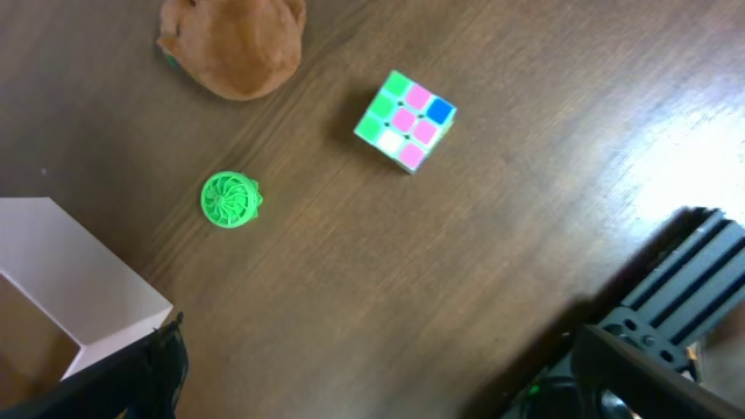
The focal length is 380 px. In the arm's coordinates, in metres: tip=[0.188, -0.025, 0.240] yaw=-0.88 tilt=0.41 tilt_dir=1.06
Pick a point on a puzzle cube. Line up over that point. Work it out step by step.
Puzzle cube: at (404, 123)
Going straight down, the gripper lands at: (414, 234)
Gap right in the picture ≈ -0.006 m
Gap up in the picture ≈ 0.090 m
Picture right, in the arm's axes = (cos(yaw), sin(yaw)) = (cos(-0.88), sin(-0.88)) = (0.637, -0.771)
Picture up, in the arm's axes = (-sin(yaw), cos(yaw)) = (0.771, 0.637)
Move = gap right * picture right + gap up * picture up = -0.006 * (0.637, -0.771) + 0.090 * (0.771, 0.637) = (0.066, 0.062) m
Target = tip + move = (0.188, -0.025) + (0.066, 0.062) = (0.254, 0.037) m
Distance to move = sqrt(0.066^2 + 0.062^2) = 0.091 m
Lined up before the move (within 0.02 m)? 0.091 >= 0.02, so no
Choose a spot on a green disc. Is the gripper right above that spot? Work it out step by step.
Green disc: at (231, 199)
Going straight down, the gripper lands at: (414, 234)
Gap right in the picture ≈ -0.163 m
Gap up in the picture ≈ 0.031 m
Picture right, in the arm's axes = (cos(yaw), sin(yaw)) = (cos(-0.88), sin(-0.88)) = (0.637, -0.771)
Picture up, in the arm's axes = (-sin(yaw), cos(yaw)) = (0.771, 0.637)
Move = gap right * picture right + gap up * picture up = -0.163 * (0.637, -0.771) + 0.031 * (0.771, 0.637) = (-0.080, 0.145) m
Target = tip + move = (0.188, -0.025) + (-0.080, 0.145) = (0.108, 0.120) m
Distance to move = sqrt((-0.080)^2 + 0.145^2) = 0.166 m
Lined up (within 0.02 m)? 0.166 >= 0.02, so no
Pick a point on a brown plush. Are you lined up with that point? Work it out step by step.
Brown plush: at (231, 38)
Going straight down, the gripper lands at: (414, 234)
Gap right in the picture ≈ -0.134 m
Gap up in the picture ≈ 0.152 m
Picture right, in the arm's axes = (cos(yaw), sin(yaw)) = (cos(-0.88), sin(-0.88)) = (0.637, -0.771)
Picture up, in the arm's axes = (-sin(yaw), cos(yaw)) = (0.771, 0.637)
Move = gap right * picture right + gap up * picture up = -0.134 * (0.637, -0.771) + 0.152 * (0.771, 0.637) = (0.032, 0.200) m
Target = tip + move = (0.188, -0.025) + (0.032, 0.200) = (0.220, 0.175) m
Distance to move = sqrt(0.032^2 + 0.200^2) = 0.203 m
Lined up (within 0.02 m)? 0.203 >= 0.02, so no
